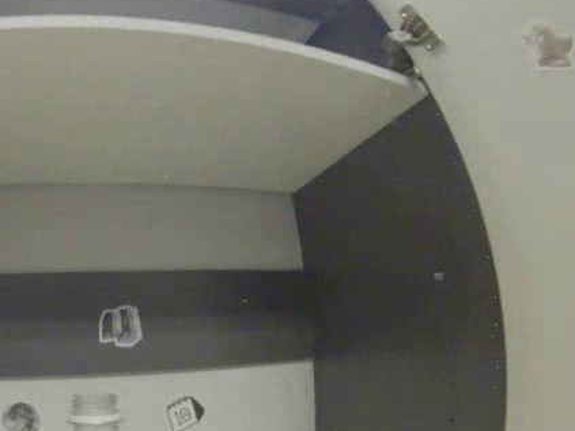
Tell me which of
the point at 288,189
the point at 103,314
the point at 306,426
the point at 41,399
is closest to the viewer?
the point at 41,399

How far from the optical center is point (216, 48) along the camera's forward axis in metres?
0.299

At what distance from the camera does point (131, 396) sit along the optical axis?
374 millimetres

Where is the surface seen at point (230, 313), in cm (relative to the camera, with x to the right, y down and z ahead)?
(-6.2, 12.4, 47.2)

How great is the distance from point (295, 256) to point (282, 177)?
0.369ft

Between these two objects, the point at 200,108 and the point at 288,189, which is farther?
the point at 288,189

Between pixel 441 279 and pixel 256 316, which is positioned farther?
pixel 256 316

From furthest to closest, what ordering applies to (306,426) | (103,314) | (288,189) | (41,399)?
1. (288,189)
2. (306,426)
3. (103,314)
4. (41,399)

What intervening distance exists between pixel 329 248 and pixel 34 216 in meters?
0.333

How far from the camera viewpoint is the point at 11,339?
0.332 metres

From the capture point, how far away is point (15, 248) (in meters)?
0.370

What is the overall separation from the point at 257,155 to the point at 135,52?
0.208 metres

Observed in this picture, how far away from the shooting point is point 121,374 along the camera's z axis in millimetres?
378

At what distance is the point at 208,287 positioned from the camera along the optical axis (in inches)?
18.49

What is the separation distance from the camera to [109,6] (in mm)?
391

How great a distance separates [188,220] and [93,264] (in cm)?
12.6

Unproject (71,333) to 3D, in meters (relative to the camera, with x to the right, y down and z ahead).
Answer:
(-0.207, 0.129, 0.366)

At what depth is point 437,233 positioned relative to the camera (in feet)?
1.242

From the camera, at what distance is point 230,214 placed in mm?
525

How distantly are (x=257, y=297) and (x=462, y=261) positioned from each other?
250 millimetres

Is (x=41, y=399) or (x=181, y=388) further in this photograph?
(x=181, y=388)

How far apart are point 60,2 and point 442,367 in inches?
20.86

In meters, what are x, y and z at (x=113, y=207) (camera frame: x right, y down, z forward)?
(-0.187, -0.013, 0.447)
